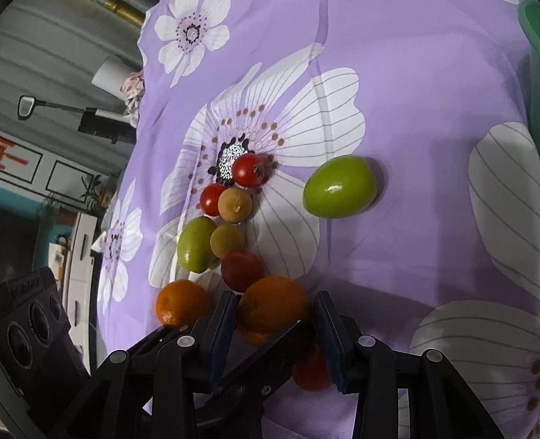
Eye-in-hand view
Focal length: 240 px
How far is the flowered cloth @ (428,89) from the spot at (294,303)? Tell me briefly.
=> Best guess: 0.146 meters.
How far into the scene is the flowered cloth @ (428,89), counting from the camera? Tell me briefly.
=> Approximately 0.101 meters.
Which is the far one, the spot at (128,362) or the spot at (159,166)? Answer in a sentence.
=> It would be the spot at (159,166).
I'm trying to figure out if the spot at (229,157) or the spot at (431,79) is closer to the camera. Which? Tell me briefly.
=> Should be the spot at (431,79).
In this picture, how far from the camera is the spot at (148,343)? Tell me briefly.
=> 0.127 meters or so.
